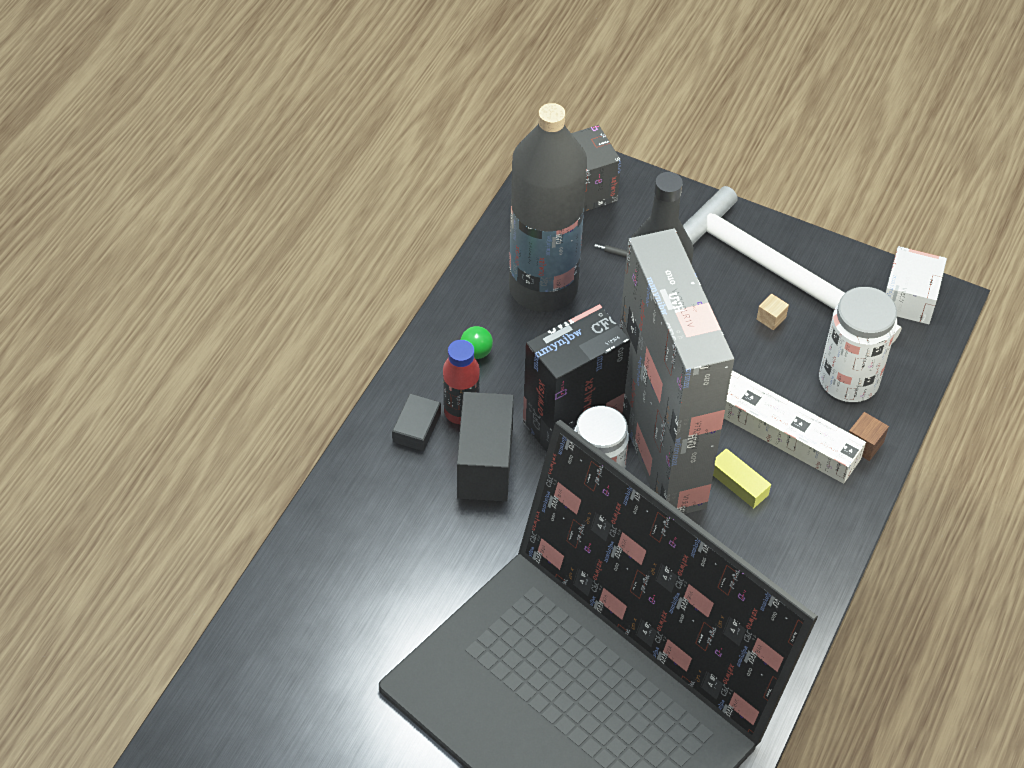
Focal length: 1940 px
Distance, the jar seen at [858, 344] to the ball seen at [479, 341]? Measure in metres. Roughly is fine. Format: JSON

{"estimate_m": 0.5}

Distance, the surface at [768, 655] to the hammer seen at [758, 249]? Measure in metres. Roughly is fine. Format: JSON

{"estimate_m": 0.7}

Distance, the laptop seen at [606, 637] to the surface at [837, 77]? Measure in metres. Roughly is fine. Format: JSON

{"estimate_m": 1.8}

